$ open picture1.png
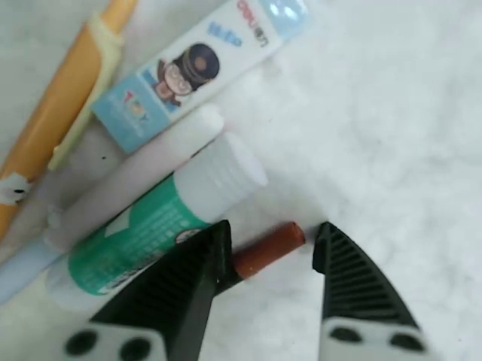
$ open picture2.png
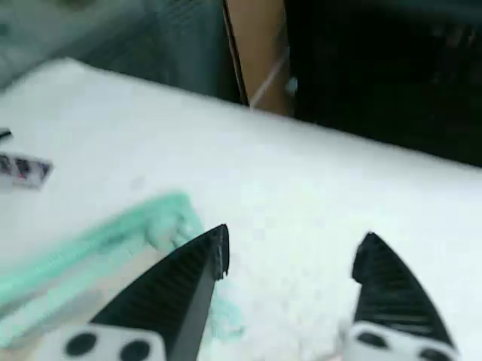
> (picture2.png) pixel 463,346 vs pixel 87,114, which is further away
pixel 87,114
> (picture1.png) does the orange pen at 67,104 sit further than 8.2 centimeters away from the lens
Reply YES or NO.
YES
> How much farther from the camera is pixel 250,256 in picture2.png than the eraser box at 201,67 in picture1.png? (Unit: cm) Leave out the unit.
27.5
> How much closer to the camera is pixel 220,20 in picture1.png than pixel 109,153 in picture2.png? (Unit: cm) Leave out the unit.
40.6
